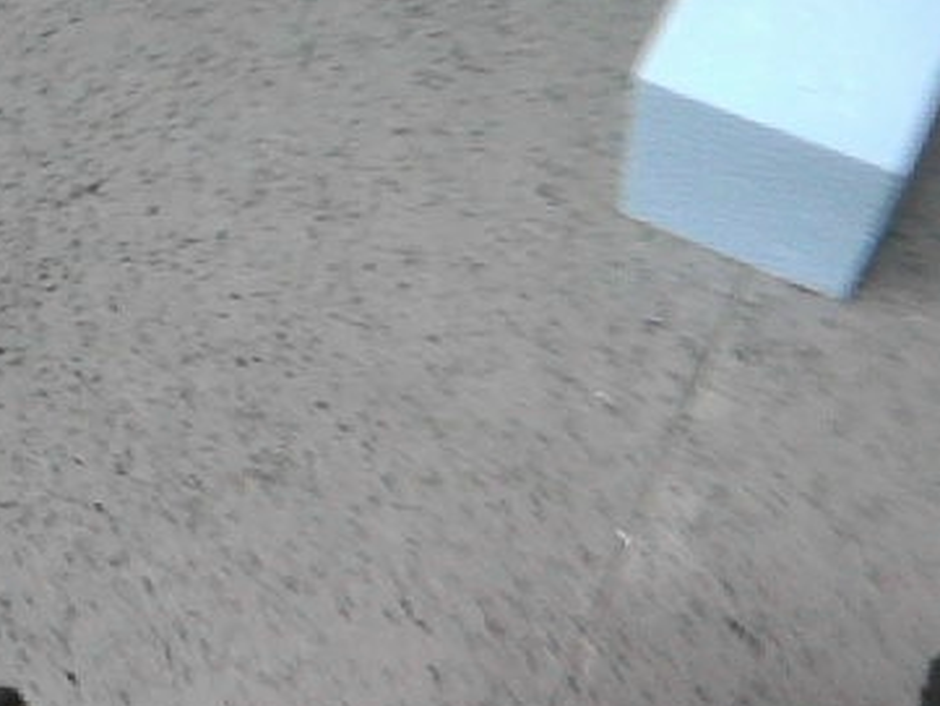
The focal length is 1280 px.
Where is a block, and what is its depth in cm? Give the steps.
Position in the image: (803, 53)
Edge pixels: (659, 23), (922, 137)
Apparent size = sqrt((922 - 659)**2 + (137 - 23)**2) = 287 px
Real size ~ 6.2 cm
Distance = focal length * real size / apparent size = 1280 * 6.2 / 287 = 27.7 cm
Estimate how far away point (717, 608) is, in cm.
29.4
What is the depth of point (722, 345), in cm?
31.8
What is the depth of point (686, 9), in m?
0.286
